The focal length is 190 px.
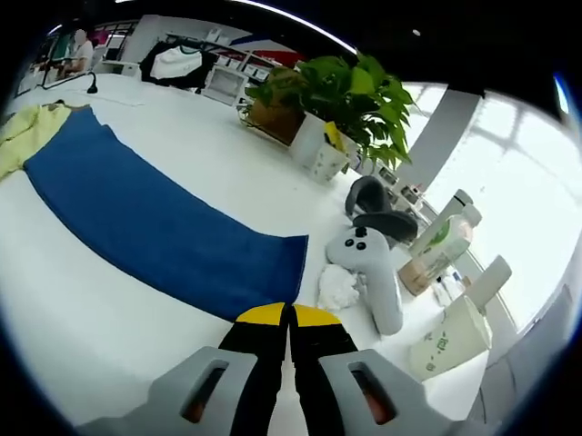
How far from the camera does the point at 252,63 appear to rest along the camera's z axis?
3.523 meters

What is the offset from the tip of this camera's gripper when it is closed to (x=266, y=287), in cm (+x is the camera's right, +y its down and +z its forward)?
(-2.7, -0.5, 0.4)

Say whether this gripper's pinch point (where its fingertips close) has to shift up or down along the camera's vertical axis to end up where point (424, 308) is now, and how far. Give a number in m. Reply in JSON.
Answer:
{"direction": "down", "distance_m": 0.094}

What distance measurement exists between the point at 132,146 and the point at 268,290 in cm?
23.7

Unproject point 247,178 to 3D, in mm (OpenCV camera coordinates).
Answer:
(-58, -55, 264)

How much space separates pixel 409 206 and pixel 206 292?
446mm

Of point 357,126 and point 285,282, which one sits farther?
point 357,126

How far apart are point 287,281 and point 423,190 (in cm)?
220.1

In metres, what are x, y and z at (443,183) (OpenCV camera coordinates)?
(1.624, -0.354, 1.517)

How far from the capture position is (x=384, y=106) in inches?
12.66

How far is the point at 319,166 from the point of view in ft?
1.376

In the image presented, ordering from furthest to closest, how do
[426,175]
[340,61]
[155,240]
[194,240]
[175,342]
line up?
[426,175], [340,61], [194,240], [155,240], [175,342]

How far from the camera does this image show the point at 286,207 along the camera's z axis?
0.255 metres

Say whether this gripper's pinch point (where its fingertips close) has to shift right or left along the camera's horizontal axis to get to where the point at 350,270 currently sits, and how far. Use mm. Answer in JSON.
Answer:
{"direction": "right", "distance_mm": 49}

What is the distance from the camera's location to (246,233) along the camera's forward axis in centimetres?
16.6

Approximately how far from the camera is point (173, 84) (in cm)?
66.2

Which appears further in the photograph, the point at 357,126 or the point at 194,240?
the point at 357,126

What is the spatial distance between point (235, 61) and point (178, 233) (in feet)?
17.237

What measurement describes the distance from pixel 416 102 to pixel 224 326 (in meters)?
3.443

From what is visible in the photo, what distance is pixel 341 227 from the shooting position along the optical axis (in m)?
0.299

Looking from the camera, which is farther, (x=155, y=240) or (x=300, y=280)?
(x=300, y=280)

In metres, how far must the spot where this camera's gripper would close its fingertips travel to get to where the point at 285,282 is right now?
0.019

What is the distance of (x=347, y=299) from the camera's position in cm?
14.7

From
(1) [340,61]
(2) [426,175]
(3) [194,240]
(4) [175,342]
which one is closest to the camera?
(4) [175,342]

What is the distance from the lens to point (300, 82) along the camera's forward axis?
398mm

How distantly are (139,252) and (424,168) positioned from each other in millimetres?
2440

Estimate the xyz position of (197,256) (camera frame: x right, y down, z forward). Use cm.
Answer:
(-6.4, 2.7, 12.2)
